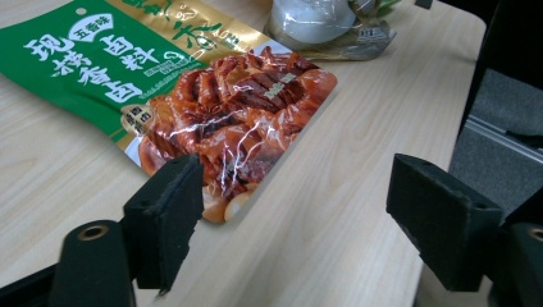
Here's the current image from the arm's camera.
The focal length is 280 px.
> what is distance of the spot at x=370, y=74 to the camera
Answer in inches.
10.5 in
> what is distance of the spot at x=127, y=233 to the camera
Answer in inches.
2.6 in
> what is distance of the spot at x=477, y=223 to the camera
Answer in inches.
2.6 in
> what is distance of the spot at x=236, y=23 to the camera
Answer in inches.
10.1 in
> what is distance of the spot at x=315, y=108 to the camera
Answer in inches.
8.7 in
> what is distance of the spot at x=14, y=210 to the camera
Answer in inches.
6.2 in
